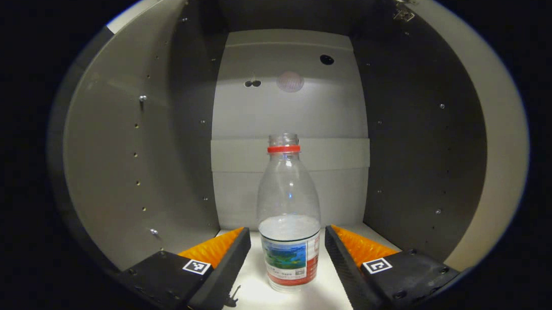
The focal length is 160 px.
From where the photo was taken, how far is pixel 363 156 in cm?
32.9

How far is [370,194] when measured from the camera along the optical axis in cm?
32.0

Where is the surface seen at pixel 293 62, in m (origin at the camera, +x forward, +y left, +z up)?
(0.332, -0.038, 0.255)

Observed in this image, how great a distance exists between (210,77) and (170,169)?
23.6 centimetres

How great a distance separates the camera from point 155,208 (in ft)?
0.46

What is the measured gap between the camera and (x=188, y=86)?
0.703ft

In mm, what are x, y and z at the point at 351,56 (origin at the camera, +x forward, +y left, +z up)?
(337, -208, 318)

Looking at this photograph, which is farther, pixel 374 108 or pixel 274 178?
pixel 374 108

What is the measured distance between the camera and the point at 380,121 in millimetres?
282

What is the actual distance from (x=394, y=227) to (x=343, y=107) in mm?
318

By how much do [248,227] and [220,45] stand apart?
0.51 m

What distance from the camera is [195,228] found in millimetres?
228

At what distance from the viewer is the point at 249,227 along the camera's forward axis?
340 millimetres

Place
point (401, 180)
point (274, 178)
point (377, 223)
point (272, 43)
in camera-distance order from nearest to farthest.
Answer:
point (274, 178) → point (401, 180) → point (377, 223) → point (272, 43)

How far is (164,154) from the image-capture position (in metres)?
0.17

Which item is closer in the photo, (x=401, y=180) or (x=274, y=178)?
(x=274, y=178)

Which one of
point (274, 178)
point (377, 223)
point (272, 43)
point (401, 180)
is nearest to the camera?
point (274, 178)

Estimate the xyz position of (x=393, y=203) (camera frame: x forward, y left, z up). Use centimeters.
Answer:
(23.2, -21.8, -10.7)

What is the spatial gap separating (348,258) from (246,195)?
27.7 cm

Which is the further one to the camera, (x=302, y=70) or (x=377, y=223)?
(x=302, y=70)

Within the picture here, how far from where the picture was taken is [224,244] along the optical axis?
0.364 feet

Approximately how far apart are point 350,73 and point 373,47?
0.11 m

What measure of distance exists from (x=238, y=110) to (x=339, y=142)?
23.0cm
